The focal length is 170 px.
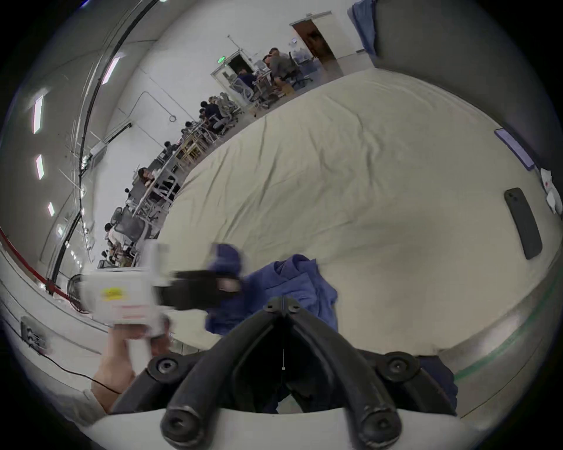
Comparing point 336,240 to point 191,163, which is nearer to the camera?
point 336,240

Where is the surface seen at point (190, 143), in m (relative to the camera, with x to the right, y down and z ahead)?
(-3.011, -2.693, 4.572)

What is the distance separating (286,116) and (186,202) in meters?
0.847

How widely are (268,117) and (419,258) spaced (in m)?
1.205

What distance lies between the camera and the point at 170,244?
83.7 centimetres

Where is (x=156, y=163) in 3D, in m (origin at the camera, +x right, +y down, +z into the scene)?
(-2.242, -1.109, 2.318)

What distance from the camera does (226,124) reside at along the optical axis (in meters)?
4.202

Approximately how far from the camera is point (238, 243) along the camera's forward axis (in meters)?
0.482

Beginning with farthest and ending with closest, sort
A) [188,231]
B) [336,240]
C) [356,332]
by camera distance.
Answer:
[188,231], [336,240], [356,332]

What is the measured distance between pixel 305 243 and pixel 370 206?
162 millimetres

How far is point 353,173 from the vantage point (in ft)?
1.243

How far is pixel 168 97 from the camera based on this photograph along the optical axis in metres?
4.698

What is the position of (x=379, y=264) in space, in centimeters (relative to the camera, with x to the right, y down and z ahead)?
(17.1, 6.8, 25.2)

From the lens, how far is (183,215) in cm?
92.0

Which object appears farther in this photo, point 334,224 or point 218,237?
point 218,237

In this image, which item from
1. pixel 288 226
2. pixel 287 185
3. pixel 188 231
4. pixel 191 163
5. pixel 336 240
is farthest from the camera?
pixel 191 163

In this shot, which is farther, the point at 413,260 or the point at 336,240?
the point at 336,240

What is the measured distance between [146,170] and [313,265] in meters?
3.298

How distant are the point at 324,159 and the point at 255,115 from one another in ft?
13.273

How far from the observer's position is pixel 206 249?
56.7cm

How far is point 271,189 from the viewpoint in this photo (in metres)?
0.524

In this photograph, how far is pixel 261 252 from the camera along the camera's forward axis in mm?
417

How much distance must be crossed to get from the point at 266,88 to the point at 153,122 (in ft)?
21.458
